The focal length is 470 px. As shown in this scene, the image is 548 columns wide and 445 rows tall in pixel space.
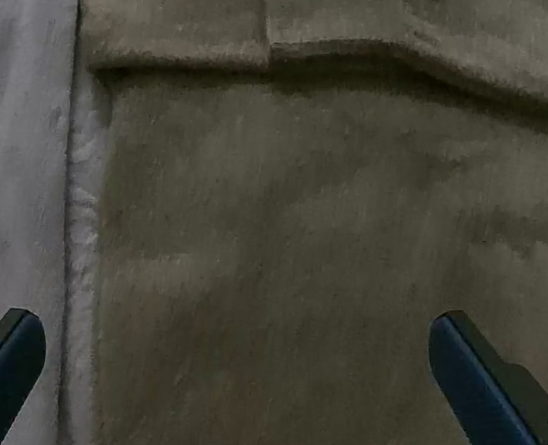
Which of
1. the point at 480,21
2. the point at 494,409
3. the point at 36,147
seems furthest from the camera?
the point at 480,21

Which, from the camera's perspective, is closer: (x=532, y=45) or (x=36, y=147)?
(x=36, y=147)

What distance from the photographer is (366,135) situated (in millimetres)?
222

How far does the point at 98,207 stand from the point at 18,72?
0.080 metres

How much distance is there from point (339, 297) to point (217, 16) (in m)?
0.148

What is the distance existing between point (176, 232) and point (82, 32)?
0.359ft

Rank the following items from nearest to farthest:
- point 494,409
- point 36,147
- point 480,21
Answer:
point 494,409, point 36,147, point 480,21

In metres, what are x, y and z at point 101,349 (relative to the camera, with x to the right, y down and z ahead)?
(-0.076, 0.058, 0.198)

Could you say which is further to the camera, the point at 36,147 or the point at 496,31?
the point at 496,31

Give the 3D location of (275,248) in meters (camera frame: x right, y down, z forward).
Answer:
(0.001, 0.012, 0.213)

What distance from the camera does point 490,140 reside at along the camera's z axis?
230mm

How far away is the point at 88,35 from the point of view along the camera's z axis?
20.5cm

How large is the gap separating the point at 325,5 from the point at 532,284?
7.15 inches

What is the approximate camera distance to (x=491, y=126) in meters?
0.231

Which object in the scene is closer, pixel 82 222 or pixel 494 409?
pixel 494 409

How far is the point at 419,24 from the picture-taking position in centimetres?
23.0

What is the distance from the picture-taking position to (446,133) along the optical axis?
0.228 metres

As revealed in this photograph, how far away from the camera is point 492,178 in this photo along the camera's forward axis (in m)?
0.227

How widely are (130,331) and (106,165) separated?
0.252ft

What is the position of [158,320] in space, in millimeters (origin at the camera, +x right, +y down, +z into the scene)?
(-51, 44, 203)

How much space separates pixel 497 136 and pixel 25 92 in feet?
0.797

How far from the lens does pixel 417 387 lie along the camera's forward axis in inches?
8.39

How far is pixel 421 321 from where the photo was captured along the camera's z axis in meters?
0.217
